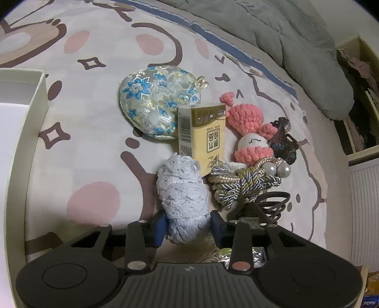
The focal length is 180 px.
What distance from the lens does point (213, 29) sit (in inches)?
13.42

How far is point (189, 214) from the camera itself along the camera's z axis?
13.7 centimetres

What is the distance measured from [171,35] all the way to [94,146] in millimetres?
221

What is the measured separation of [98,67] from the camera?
0.522ft

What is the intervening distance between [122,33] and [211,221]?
0.26 metres

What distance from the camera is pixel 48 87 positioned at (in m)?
0.12

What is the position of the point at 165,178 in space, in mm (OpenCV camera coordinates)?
(-20, 5, 146)

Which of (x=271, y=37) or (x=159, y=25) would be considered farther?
(x=271, y=37)

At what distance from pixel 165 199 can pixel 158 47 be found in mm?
216

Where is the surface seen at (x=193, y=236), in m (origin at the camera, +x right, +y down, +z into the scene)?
(0.004, 0.052, 0.137)

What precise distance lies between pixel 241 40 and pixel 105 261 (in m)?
0.59

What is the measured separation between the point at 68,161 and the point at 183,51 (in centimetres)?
23.0

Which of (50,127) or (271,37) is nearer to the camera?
(50,127)

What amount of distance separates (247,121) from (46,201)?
0.26m

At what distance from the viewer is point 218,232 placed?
115 mm

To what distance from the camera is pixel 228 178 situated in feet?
0.63

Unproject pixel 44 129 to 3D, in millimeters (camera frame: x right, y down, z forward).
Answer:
(-133, -40, 118)

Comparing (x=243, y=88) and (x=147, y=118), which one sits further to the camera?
(x=243, y=88)

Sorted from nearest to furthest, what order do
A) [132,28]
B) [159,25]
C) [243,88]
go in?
[132,28] < [159,25] < [243,88]

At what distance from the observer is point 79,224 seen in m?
0.12

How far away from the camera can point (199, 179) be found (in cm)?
14.9

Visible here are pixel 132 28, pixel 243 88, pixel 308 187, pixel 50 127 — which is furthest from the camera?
pixel 308 187

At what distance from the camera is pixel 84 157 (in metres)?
0.14
